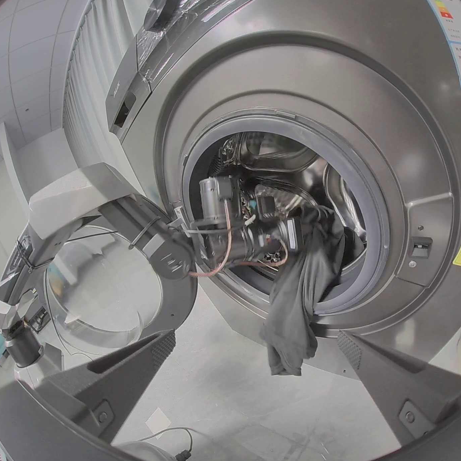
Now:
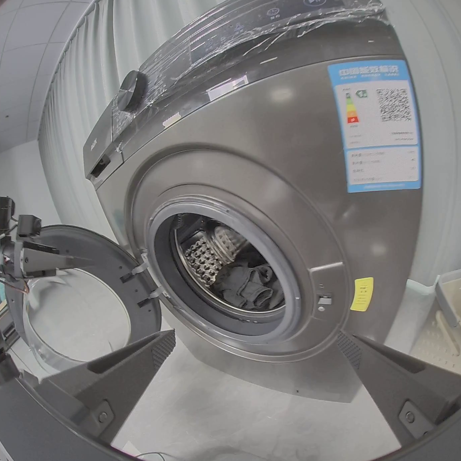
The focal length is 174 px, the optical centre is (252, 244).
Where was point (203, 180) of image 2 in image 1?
[260, 83]
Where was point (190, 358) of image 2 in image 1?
[226, 328]
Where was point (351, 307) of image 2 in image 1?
[454, 260]
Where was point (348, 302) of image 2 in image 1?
[450, 252]
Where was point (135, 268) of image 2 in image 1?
[167, 224]
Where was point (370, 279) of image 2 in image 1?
out of view
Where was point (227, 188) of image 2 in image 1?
[296, 88]
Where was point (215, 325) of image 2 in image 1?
[260, 290]
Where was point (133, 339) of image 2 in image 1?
[165, 307]
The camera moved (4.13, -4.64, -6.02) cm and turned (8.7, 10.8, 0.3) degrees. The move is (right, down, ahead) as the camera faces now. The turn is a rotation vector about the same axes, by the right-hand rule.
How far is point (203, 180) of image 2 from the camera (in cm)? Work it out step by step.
In image 1: (260, 83)
Lens distortion: too large to triangulate
Depth ≈ 20.2 cm
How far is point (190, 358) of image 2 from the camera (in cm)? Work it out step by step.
In image 1: (226, 328)
Lens distortion: too large to triangulate
Depth ≈ 64.8 cm
